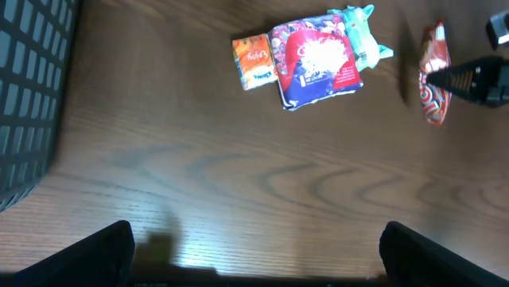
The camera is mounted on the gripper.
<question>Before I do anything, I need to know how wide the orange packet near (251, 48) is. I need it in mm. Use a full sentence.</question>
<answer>The orange packet near (251, 48) is roughly 54 mm across.</answer>
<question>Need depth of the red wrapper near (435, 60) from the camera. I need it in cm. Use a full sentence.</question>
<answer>From the lens, the red wrapper near (435, 60) is about 41.5 cm away.</answer>
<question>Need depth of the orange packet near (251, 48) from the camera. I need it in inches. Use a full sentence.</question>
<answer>From the lens, the orange packet near (251, 48) is about 15.2 in away.</answer>
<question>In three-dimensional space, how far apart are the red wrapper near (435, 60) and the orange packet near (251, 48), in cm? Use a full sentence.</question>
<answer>The orange packet near (251, 48) lies at a distance from the red wrapper near (435, 60) of about 29.9 cm.</answer>
